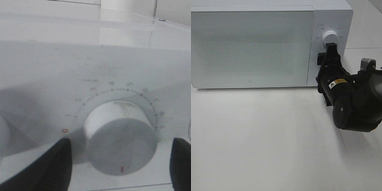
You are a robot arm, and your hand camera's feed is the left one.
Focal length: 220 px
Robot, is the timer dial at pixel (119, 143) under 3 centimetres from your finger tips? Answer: yes
